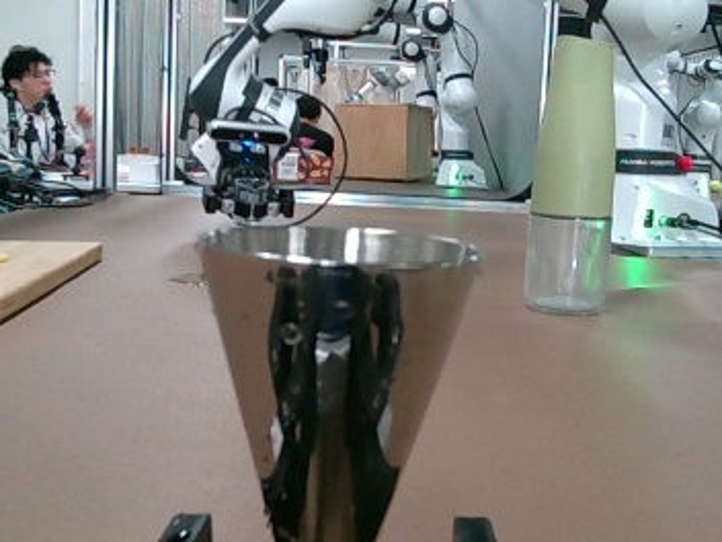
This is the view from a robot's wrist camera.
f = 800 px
So is the point at column 550, row 282 further from the camera than 1.4m, would you say? -> No.
Can you see whether the point at column 288, row 356 or the point at column 9, row 428 is farther from the camera? -> The point at column 9, row 428.
Please report how much more distance separates the camera from the point at column 68, row 222 than from the point at column 204, row 462. -> 0.91m.
From the viewpoint of this shot, is the point at column 103, row 132 under 1m away? -> No.
What's the range from the camera to the point at column 684, row 370? -> 0.51m.
